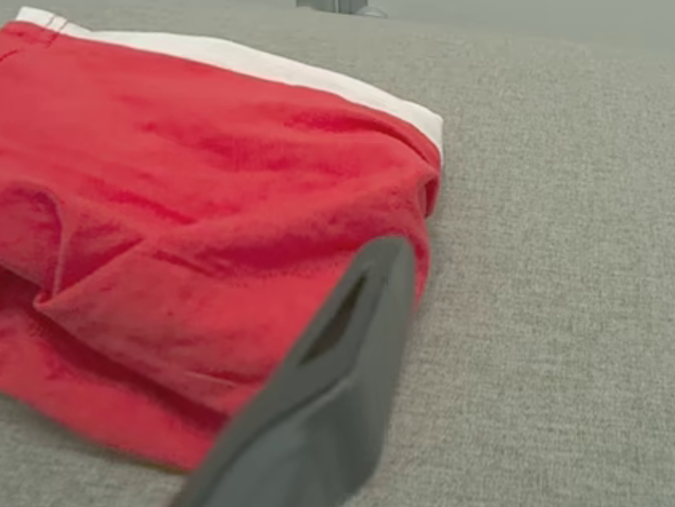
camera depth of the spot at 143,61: 0.300 m
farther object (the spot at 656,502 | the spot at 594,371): the spot at 594,371
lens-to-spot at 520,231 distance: 0.292 m
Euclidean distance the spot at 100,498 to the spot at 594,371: 0.140 m
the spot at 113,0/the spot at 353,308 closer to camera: the spot at 353,308
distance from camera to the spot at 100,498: 0.224 m
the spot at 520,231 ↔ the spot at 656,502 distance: 0.116 m
